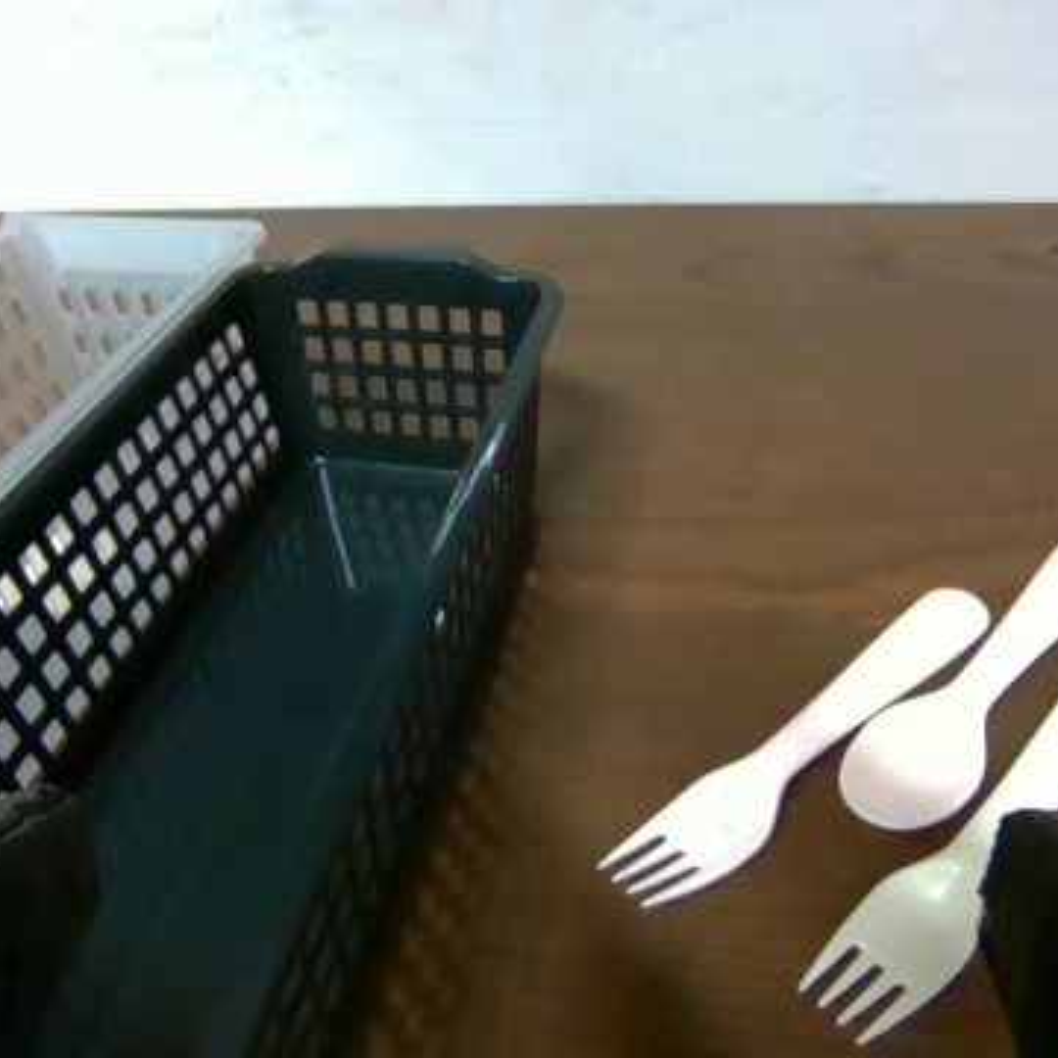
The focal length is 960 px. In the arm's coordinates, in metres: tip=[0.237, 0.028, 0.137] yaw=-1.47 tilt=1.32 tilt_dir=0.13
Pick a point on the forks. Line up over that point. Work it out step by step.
Forks: at (794, 747)
Where the gripper would land: below the image
Gap right in the image ≈ 0.061 m
Gap up in the image ≈ 0.123 m
Image right, in the arm's axes = (cos(yaw), sin(yaw)) = (cos(-1.47), sin(-1.47)) = (0.101, -0.995)
Image up, in the arm's axes = (-sin(yaw), cos(yaw)) = (0.995, 0.101)
Move = gap right × image right + gap up × image up = 0.061 × (0.101, -0.995) + 0.123 × (0.995, 0.101) = (0.129, -0.048) m
New position = tip + move = (0.237, 0.028) + (0.129, -0.048) = (0.366, -0.020) m
Length of the move = √(0.129² + (-0.048)²) = 0.138 m
Lined up to begin with (within 0.02 m)? 0.138 ≥ 0.02, so no
